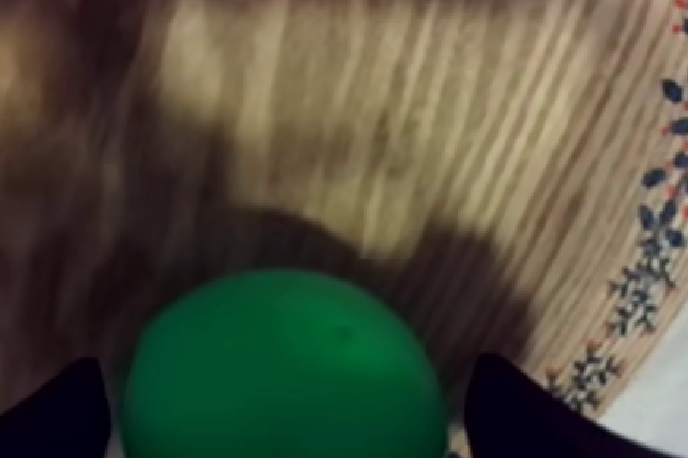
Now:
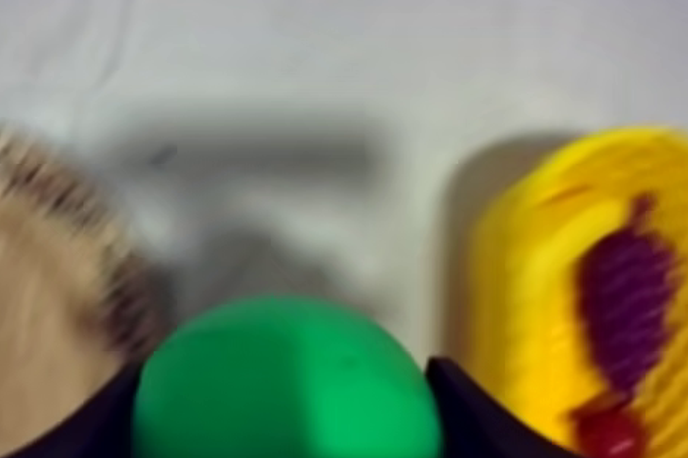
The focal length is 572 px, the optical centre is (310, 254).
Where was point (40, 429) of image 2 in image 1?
[439, 192]
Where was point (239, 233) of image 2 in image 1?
out of view
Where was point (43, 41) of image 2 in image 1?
out of view
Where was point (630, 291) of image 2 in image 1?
out of view
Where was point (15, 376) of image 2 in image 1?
[379, 50]
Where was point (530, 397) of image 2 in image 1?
out of view
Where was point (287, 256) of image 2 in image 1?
out of view
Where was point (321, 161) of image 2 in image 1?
out of view
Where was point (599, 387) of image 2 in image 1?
out of view
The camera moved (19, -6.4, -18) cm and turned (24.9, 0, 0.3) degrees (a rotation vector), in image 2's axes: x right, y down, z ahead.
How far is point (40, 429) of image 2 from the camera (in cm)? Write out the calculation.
In image 1: (439, 192)
Lens distortion: too large to triangulate
Depth by eye ≈ 30.1 cm
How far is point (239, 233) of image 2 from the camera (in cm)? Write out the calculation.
In image 1: out of view, so can't triangulate
Depth by eye ≈ 32.1 cm
